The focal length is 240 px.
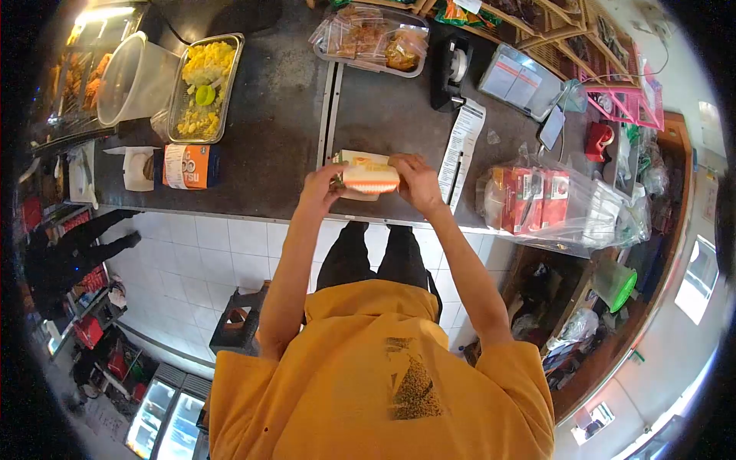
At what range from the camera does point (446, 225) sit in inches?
18.07

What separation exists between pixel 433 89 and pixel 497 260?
5.795 feet

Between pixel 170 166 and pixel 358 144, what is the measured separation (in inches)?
20.09

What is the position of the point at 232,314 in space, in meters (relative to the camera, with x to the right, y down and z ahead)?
(-0.984, 0.598, 1.345)

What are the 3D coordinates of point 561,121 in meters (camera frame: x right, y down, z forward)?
(0.643, -0.370, 0.559)

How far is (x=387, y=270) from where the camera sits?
0.731 m

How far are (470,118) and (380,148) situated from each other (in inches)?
10.22

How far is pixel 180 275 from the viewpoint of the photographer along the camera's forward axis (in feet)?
4.740

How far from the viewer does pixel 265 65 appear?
447 mm

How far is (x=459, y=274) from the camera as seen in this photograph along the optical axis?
43.7cm

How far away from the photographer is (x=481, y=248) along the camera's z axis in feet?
5.434

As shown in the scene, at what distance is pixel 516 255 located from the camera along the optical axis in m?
1.701

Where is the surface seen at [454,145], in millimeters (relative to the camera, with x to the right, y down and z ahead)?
(210, -220, 573)

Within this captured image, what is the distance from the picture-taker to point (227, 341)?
3.184 feet

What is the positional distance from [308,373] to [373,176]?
0.360 meters

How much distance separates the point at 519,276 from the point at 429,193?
167.5cm

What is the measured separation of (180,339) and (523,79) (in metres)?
2.815

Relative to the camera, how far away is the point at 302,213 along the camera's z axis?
40.7 cm
